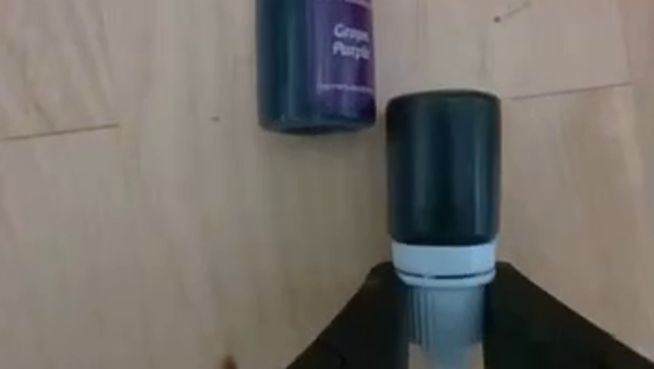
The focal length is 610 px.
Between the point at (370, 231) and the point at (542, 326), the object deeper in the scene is the point at (370, 231).
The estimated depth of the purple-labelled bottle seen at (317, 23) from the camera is 9 centimeters.
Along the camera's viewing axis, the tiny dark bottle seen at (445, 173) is 9 centimeters out.
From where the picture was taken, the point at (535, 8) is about 10 centimeters away.
